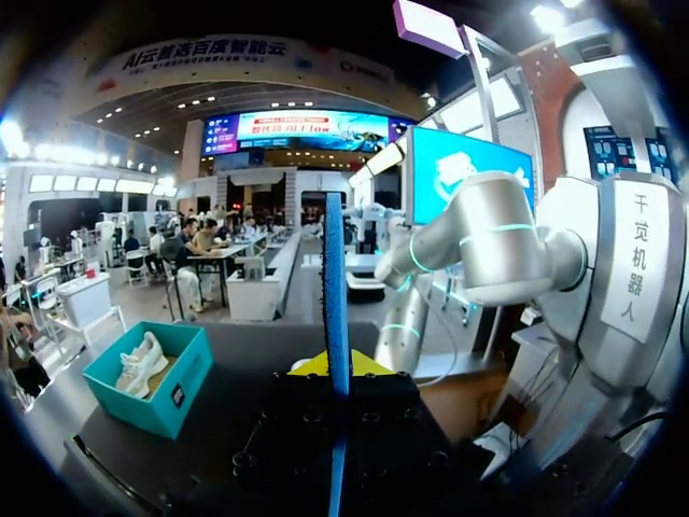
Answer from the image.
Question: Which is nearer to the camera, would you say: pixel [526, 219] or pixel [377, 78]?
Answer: pixel [526, 219]

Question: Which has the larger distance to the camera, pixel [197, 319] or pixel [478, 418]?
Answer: pixel [197, 319]

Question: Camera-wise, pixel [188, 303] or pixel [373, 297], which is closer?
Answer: pixel [188, 303]

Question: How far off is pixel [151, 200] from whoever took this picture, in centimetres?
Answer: 449

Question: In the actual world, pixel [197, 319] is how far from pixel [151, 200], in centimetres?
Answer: 474

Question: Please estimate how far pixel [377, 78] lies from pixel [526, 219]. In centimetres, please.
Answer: 552

